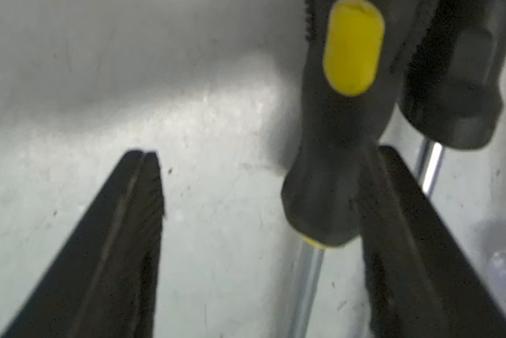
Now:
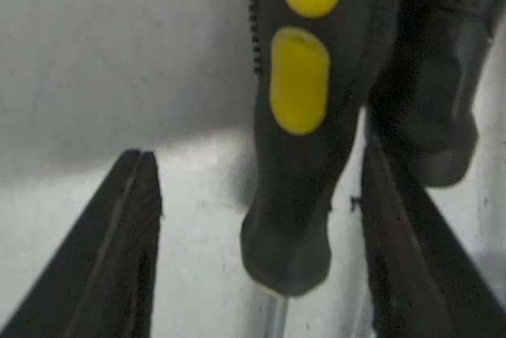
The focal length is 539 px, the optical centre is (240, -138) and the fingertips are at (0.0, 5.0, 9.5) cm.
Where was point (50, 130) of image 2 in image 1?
[112, 89]
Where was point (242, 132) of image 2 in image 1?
[287, 97]
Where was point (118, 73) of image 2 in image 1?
[176, 39]
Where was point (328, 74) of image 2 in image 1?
[381, 40]
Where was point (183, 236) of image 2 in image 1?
[225, 196]
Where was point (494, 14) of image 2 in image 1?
out of view
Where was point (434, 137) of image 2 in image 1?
[465, 102]
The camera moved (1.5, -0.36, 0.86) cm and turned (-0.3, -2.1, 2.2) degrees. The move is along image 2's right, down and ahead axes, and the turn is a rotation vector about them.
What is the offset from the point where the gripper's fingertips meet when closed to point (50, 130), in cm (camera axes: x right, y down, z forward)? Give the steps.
Match in image 1: (112, 89)
Lens distortion: small
With the camera's turn undone = (112, 89) rotated by (0.3, 2.1, -2.2) degrees = (142, 88)
Shift in x = 142 − 50 = 92 px
Pixels from centre = 142 − 240 = -98 px
Depth = (focal length × move right − pixels from centre × move ahead) ÷ shift = (539 × 1.5 − (-98) × 0.86) ÷ 92 = (808.5 − (-84.28)) ÷ 92 = 892.78 ÷ 92 = 9.7 cm
Right of the camera ≈ -3.4 cm
Down from the camera ≈ 4.5 cm
Offset = (right, down, depth) − fingertips = (-3.4, 4.5, 9.7) − (0.0, 5.0, 9.5) = (-3.4, -0.5, 0.2) cm
Between the fingers? maybe
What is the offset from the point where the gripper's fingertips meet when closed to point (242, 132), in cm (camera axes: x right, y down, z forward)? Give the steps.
Match in image 1: (287, 97)
Lens distortion: small
With the camera's turn undone = (287, 97) rotated by (0.3, 2.1, -2.2) degrees = (316, 92)
Shift in x = 316 − 242 = 74 px
Pixels from centre = 316 − 240 = 76 px
Depth = (focal length × move right − pixels from centre × move ahead) ÷ shift = (539 × 1.5 − 76 × 0.86) ÷ 74 = (808.5 − 65.36) ÷ 74 = 743.14 ÷ 74 = 10.0 cm
Right of the camera ≈ 0.0 cm
Down from the camera ≈ 4.7 cm
Offset = (right, down, depth) − fingertips = (0.0, 4.7, 10.0) − (0.0, 5.0, 9.5) = (0.0, -0.3, 0.5) cm
Between the fingers? maybe
